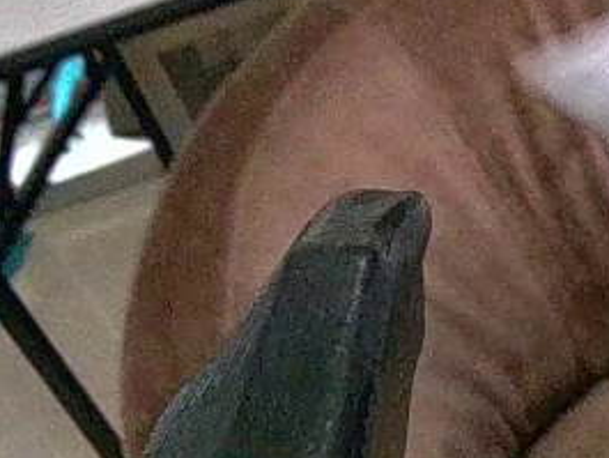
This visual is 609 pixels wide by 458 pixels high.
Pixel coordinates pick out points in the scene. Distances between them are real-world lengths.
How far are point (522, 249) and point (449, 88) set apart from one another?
12.8 centimetres

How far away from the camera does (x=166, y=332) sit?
0.577m

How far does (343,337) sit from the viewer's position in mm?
70

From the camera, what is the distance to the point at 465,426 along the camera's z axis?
0.643 m

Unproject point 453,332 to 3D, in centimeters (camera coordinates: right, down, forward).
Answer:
(10.3, 7.1, 64.0)

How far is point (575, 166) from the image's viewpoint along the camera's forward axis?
655mm

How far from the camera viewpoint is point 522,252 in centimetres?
66.4

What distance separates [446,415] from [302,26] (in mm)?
295

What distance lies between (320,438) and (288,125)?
1.879 ft

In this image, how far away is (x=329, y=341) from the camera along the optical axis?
7.0 centimetres

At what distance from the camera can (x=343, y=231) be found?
0.084 meters

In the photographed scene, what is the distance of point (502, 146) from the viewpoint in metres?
0.655

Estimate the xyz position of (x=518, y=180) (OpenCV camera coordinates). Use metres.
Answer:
(0.153, -0.034, 0.658)

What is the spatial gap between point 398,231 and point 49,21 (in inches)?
34.12

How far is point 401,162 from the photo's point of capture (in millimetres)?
639

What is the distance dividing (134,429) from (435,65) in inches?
12.09

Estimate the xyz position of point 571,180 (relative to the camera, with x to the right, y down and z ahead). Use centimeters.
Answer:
(19.2, -3.4, 65.6)
